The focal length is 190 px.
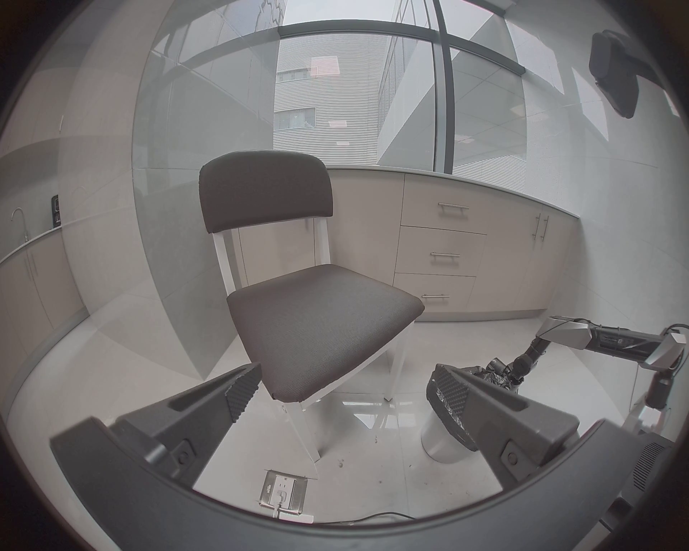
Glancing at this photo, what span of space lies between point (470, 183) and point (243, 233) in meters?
1.07

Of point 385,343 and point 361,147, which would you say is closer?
point 385,343

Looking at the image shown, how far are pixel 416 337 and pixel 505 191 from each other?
2.834 feet

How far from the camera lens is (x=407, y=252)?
0.82 m

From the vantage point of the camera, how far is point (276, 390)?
0.683 feet

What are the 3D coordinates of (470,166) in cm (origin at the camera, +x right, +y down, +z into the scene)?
(85.9, -75.5, 100.1)

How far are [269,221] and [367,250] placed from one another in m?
0.47

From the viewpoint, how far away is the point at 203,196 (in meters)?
0.35

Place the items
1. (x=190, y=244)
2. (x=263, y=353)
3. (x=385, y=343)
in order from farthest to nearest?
(x=190, y=244) → (x=385, y=343) → (x=263, y=353)

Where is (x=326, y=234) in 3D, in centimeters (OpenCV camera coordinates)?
(-6.3, -15.0, 64.1)

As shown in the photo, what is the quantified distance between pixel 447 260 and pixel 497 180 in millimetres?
888

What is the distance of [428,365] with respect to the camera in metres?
0.75

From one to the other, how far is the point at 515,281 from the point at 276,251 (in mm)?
1320

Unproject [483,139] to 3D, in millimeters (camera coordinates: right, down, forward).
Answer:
(964, -952, 907)

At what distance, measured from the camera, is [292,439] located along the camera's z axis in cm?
46.2

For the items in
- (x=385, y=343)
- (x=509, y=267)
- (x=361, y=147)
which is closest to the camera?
(x=385, y=343)

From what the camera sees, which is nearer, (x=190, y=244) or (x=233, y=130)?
(x=190, y=244)

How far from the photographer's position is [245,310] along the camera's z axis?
14.16 inches

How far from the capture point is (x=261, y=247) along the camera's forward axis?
841mm

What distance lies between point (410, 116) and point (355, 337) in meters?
1.40

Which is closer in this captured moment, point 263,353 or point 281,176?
point 263,353

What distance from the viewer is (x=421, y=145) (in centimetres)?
103.1

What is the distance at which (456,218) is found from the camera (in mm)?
733
